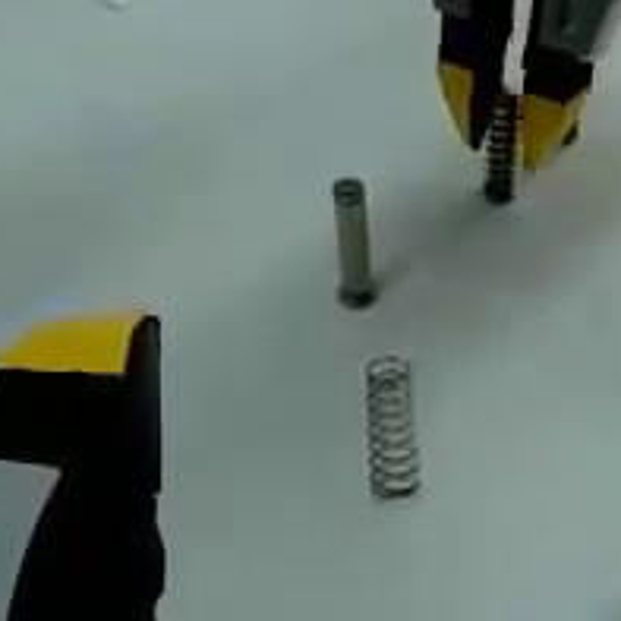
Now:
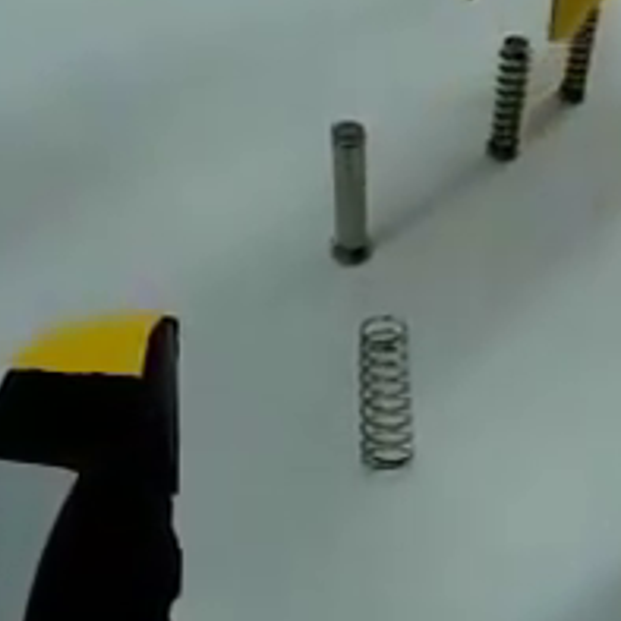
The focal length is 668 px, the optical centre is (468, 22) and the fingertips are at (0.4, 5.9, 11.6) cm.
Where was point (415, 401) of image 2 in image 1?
[419, 435]
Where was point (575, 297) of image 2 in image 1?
[573, 331]
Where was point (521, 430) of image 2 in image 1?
[523, 459]
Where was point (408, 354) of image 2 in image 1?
[411, 391]
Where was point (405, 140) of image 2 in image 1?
[404, 188]
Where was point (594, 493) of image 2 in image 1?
[597, 516]
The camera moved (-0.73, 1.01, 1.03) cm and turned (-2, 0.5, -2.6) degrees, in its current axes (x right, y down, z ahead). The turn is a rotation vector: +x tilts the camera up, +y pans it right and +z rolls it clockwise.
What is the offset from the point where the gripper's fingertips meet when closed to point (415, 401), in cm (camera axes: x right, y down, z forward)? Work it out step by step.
Match in image 1: (419, 435)
Lens distortion: too large to triangulate
Depth ≈ 18.9 cm
Right of the camera ≈ -1.7 cm
Down from the camera ≈ 12.2 cm
From the fingertips = (right, down, depth) − fingertips = (-1.7, 12.2, 18.9) − (0.4, 5.9, 11.6) = (-2.1, 6.3, 7.3) cm
Is that point where the fingertips would close? no
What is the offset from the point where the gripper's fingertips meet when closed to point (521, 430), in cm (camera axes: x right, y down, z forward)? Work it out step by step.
Match in image 1: (523, 459)
Lens distortion: too large to triangulate
Depth ≈ 18.0 cm
Right of the camera ≈ 1.7 cm
Down from the camera ≈ 12.7 cm
From the fingertips = (right, down, depth) − fingertips = (1.7, 12.7, 18.0) − (0.4, 5.9, 11.6) = (1.3, 6.8, 6.4) cm
Is that point where the fingertips would close? no
